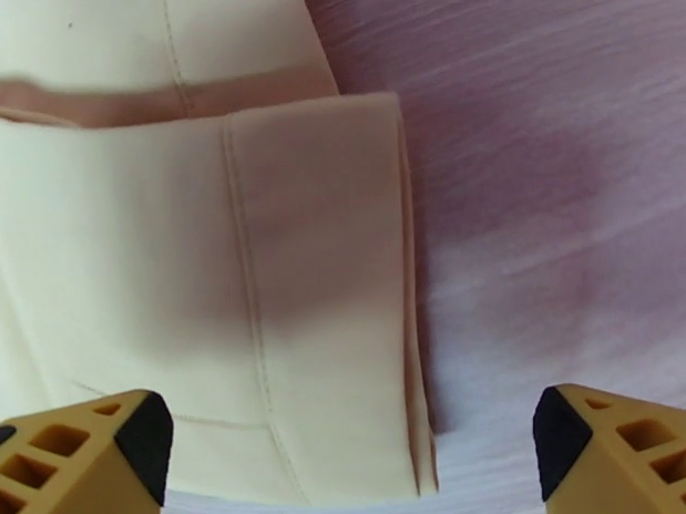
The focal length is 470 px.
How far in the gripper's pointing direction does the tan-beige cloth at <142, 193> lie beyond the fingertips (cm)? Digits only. 4.9
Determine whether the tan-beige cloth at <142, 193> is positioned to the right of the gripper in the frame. No.
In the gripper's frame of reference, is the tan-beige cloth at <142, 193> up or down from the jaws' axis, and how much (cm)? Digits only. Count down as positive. -2.9
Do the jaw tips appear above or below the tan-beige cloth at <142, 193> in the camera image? Below.
